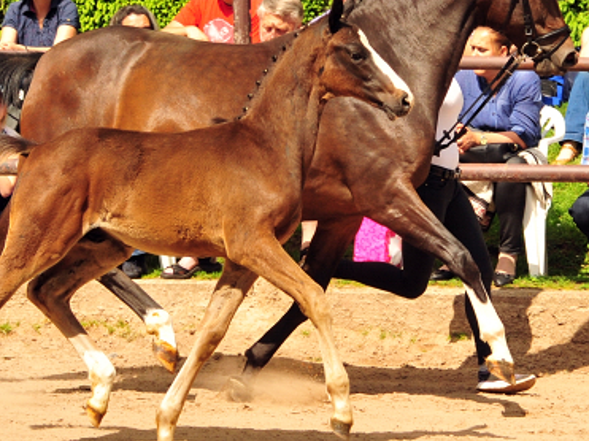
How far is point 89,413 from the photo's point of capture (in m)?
11.5

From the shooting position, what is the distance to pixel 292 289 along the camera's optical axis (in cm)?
1061

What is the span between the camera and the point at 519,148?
55.3 feet

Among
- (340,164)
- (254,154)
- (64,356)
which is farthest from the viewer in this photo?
(64,356)

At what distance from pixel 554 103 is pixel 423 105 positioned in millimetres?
8535

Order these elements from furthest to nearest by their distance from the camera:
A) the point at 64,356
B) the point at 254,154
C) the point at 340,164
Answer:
the point at 64,356
the point at 340,164
the point at 254,154

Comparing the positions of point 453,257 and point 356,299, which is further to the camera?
point 356,299

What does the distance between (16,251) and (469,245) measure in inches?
156

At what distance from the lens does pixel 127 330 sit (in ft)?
52.5

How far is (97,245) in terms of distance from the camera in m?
12.0

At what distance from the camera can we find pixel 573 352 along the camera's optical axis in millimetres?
15486

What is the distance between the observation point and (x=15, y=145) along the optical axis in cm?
1114

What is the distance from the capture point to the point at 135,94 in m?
13.8

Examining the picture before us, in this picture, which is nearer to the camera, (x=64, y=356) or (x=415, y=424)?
(x=415, y=424)

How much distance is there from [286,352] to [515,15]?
2.89m

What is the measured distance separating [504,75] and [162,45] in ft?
5.92

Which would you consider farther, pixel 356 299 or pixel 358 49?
pixel 356 299

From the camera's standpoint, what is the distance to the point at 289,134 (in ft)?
36.6

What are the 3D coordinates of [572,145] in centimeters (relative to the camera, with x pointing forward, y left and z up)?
(1789, -184, 50)

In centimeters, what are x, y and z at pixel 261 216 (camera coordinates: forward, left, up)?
(1083, 13, 2)

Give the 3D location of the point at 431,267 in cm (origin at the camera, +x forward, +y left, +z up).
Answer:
(1404, -71, -24)

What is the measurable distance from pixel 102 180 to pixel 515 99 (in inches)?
259

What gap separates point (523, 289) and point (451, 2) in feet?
8.72
